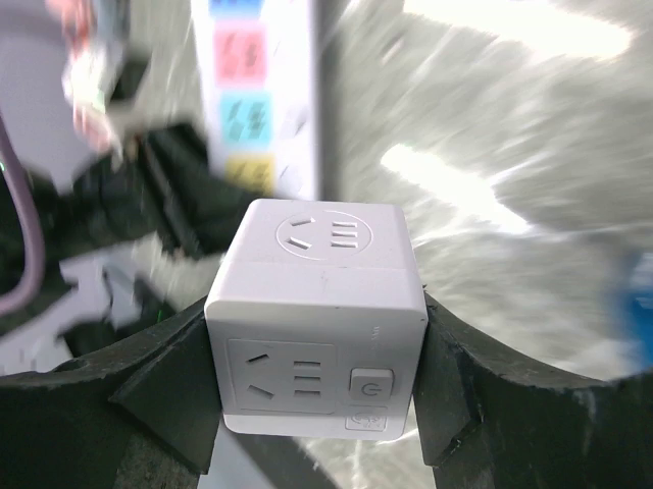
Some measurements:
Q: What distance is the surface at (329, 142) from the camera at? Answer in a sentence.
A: Relative to the camera, the surface at (329, 142) sits at a depth of 30.1 cm.
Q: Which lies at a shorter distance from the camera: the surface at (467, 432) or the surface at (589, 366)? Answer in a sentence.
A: Of the two, the surface at (467, 432) and the surface at (589, 366), the one nearest the camera is the surface at (467, 432).
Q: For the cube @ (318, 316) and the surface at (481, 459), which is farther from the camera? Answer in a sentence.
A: When the cube @ (318, 316) and the surface at (481, 459) are compared by camera distance, the farther is the cube @ (318, 316).
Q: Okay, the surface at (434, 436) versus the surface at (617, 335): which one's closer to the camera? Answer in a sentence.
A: Between the surface at (434, 436) and the surface at (617, 335), the one that comes first in depth is the surface at (434, 436).
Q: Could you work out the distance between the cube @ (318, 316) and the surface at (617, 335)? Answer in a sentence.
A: The real-world distance between the cube @ (318, 316) and the surface at (617, 335) is approximately 18.2 cm.
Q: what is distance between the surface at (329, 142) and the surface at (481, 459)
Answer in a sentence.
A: The surface at (481, 459) lies at a distance from the surface at (329, 142) of about 26.0 cm.
